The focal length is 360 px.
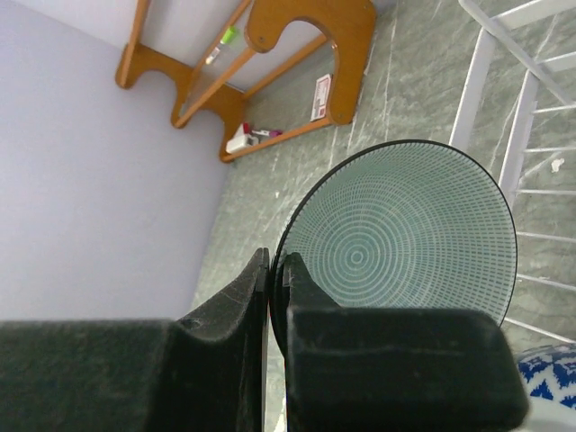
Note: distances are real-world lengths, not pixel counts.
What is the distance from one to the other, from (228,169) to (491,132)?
0.712 meters

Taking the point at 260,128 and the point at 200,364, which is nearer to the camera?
the point at 200,364

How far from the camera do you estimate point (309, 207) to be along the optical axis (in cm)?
14.1

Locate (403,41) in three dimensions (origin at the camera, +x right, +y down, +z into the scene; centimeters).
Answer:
(13.6, -21.5, 44.0)

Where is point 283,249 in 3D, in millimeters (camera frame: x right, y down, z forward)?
(-4, 14, 134)

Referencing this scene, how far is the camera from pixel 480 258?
0.158 meters

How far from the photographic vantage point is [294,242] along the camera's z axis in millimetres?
141

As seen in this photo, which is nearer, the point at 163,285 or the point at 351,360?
the point at 351,360

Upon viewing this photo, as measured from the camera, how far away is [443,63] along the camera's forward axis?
37.2 cm

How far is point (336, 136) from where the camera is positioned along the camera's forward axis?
51.5 centimetres

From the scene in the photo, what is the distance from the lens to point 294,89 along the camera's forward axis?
68.7 centimetres

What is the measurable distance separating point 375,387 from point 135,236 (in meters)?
0.895

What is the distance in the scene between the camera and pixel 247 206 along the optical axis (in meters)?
0.737

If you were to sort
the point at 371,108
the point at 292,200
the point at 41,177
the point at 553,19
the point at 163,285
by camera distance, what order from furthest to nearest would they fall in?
the point at 163,285, the point at 41,177, the point at 292,200, the point at 371,108, the point at 553,19

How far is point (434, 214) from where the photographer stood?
16.1 centimetres

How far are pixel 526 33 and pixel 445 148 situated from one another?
0.798 ft

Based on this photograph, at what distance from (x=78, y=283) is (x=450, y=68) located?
83.1cm
